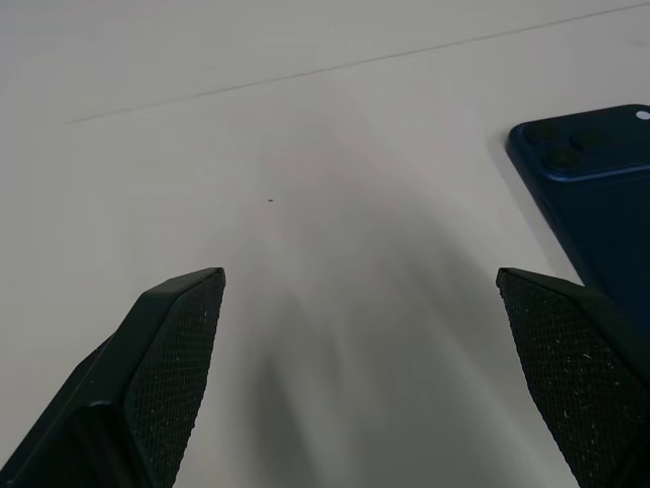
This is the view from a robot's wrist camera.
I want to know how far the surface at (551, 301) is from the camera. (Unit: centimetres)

about 7.9 cm

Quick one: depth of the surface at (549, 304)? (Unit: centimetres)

about 7.9 cm

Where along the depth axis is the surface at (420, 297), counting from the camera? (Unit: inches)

about 5.9 in

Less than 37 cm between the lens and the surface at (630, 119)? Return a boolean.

true

